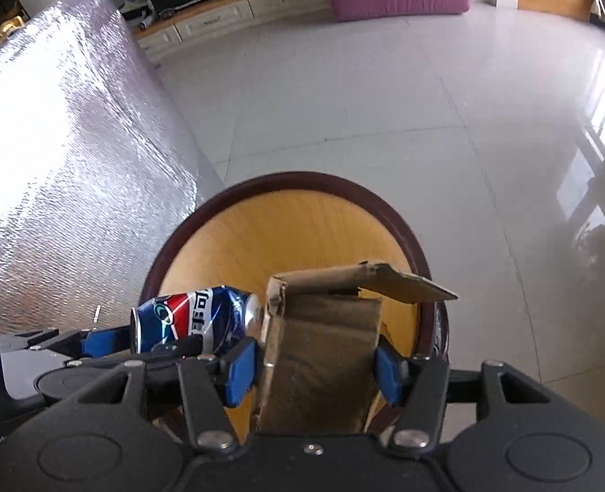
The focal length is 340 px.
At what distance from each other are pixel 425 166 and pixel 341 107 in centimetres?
39.0

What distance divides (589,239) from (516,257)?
261mm

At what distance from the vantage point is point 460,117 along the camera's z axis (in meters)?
0.96

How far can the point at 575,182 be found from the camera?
749 millimetres

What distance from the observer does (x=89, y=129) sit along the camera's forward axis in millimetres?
325

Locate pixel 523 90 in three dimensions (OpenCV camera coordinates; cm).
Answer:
(82.4, -60.1, 96.7)

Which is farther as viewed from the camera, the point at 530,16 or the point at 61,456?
the point at 530,16

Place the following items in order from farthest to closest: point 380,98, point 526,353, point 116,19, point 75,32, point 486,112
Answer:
point 380,98, point 486,112, point 526,353, point 116,19, point 75,32

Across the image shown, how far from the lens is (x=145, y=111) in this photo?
0.43 metres

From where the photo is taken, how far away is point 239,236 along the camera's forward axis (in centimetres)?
32.6

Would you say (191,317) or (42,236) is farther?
(42,236)

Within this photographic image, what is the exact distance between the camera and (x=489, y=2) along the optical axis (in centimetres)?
135.8

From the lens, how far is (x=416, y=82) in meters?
1.08

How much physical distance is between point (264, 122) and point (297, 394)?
115.6 centimetres

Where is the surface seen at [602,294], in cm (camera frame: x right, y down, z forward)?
(75.9, 11.4, 59.0)

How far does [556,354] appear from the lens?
569 millimetres

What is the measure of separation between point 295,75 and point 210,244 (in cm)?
117.7

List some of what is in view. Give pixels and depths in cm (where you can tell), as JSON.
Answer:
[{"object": "round wooden stool", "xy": [282, 235]}, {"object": "floor", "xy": [376, 104], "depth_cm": 106.4}, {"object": "brown cardboard box", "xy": [323, 353], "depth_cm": 11.6}]
